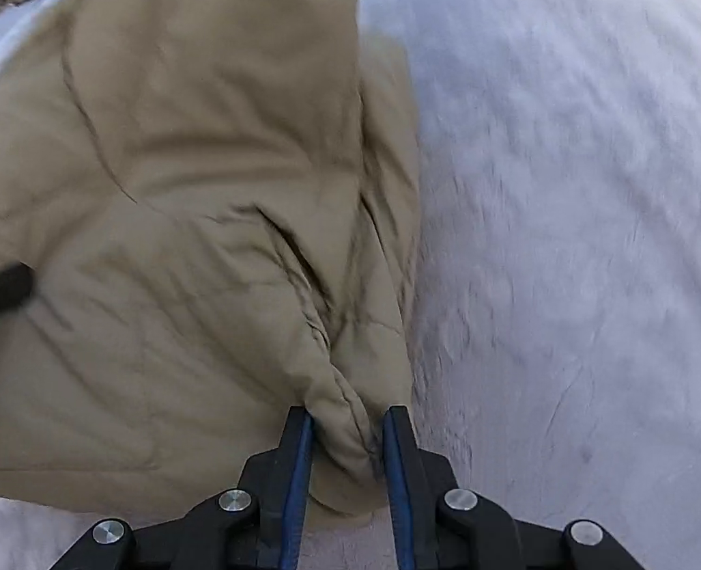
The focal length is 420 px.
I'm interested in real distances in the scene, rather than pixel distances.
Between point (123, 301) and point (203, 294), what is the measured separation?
2.9cm

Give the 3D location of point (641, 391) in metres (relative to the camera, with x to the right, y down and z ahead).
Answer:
(0.131, 0.045, 0.150)

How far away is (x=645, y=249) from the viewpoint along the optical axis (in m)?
0.173

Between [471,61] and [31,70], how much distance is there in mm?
267

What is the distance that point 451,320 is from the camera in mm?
186

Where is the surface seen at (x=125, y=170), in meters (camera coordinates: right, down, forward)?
(-0.083, -0.044, 0.136)

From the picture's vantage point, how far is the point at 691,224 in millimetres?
169

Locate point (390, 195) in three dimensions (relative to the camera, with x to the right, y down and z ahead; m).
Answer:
(0.016, -0.035, 0.160)

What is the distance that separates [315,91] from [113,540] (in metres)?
0.153

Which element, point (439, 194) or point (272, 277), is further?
point (439, 194)

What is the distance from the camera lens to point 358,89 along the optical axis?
0.160 m

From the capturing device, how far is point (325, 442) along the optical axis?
113 millimetres

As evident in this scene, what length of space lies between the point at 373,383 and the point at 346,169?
8.0cm

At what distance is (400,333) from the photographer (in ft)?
0.461

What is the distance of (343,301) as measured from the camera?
13.9cm

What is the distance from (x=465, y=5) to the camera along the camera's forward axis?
0.905ft

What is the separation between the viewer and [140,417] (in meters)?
0.114

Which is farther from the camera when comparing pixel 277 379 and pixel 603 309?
pixel 603 309

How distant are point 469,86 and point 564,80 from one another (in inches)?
2.54

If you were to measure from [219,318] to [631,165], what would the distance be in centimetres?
22.2
